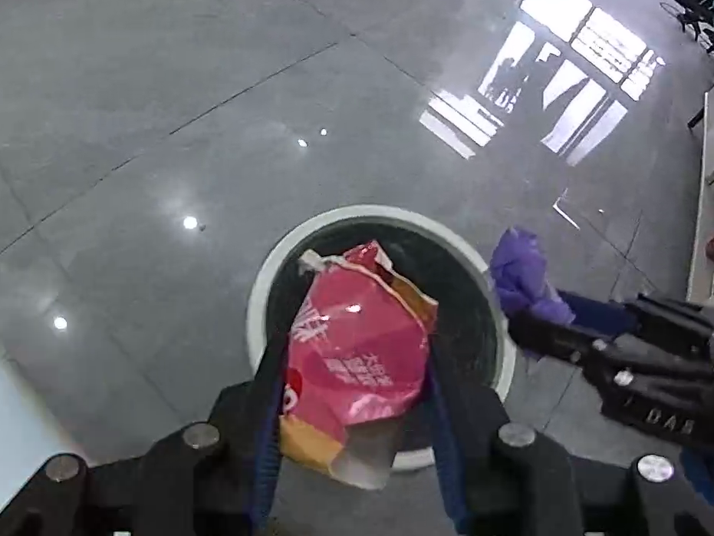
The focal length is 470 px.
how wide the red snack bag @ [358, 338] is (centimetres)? 3.1
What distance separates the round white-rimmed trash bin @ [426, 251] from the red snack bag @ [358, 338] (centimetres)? 39.3
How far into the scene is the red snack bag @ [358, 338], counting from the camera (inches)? 4.2
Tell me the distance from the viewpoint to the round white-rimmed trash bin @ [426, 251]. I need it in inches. 19.4
